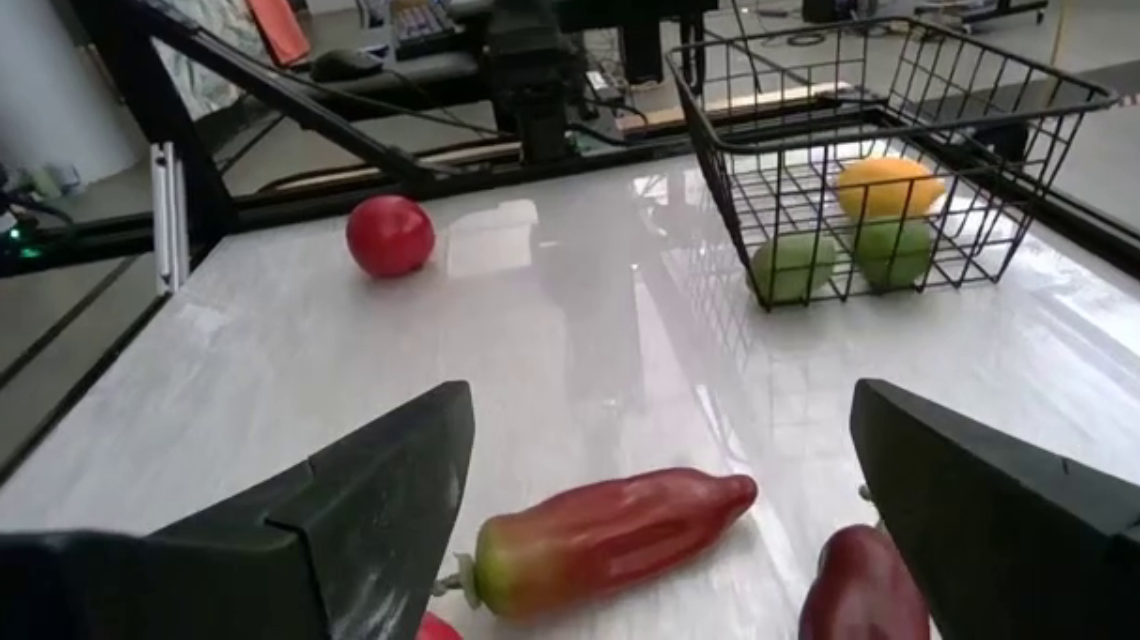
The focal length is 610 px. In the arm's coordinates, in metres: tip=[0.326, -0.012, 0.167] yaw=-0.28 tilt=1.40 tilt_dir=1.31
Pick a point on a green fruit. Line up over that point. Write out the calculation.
Green fruit: at (797, 244)
Spot straight below the gripper: below the picture
Error right in the picture ≈ 0.100 m
Error up in the picture ≈ 0.273 m
Picture right, in the arm's axes = (cos(yaw), sin(yaw)) = (cos(-0.28), sin(-0.28)) = (0.961, -0.276)
Picture up, in the arm's axes = (-sin(yaw), cos(yaw)) = (0.276, 0.961)
Move = error right × picture right + error up × picture up = 0.100 × (0.961, -0.276) + 0.273 × (0.276, 0.961) = (0.171, 0.235) m
Target = tip + move = (0.326, -0.012) + (0.171, 0.235) = (0.497, 0.223) m
Length of the move = √(0.171² + 0.235²) = 0.291 m
Lined up before the move (within 0.02 m)? 0.291 ≥ 0.02, so no
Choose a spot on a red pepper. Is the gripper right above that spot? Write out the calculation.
Red pepper: at (564, 552)
Spot straight below the gripper: below the picture
Error right in the picture ≈ -0.044 m
Error up in the picture ≈ 0.074 m
Picture right, in the arm's axes = (cos(yaw), sin(yaw)) = (cos(-0.28), sin(-0.28)) = (0.961, -0.276)
Picture up, in the arm's axes = (-sin(yaw), cos(yaw)) = (0.276, 0.961)
Move = error right × picture right + error up × picture up = -0.044 × (0.961, -0.276) + 0.074 × (0.276, 0.961) = (-0.022, 0.083) m
Target = tip + move = (0.326, -0.012) + (-0.022, 0.083) = (0.304, 0.071) m
Length of the move = √((-0.022)² + 0.083²) = 0.086 m
Lined up (within 0.02 m)? 0.086 ≥ 0.02, so no
